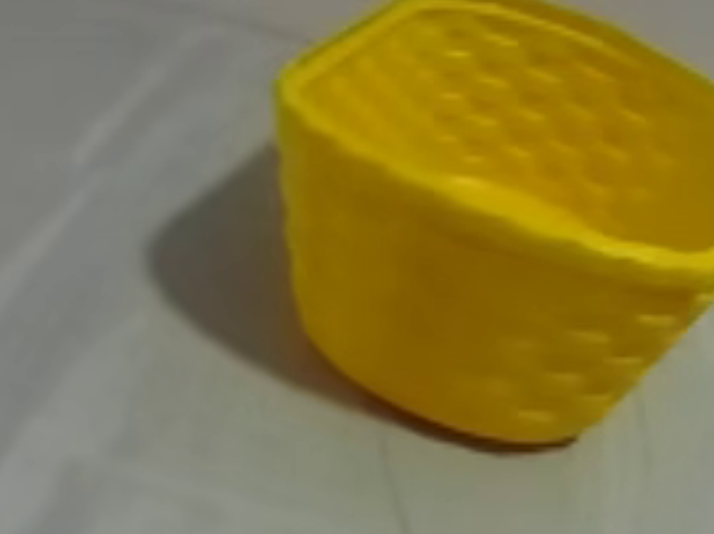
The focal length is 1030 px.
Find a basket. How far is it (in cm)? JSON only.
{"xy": [522, 162], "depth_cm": 56.4}
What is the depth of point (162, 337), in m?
0.43
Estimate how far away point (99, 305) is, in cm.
43.5
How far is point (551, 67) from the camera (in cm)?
52.8
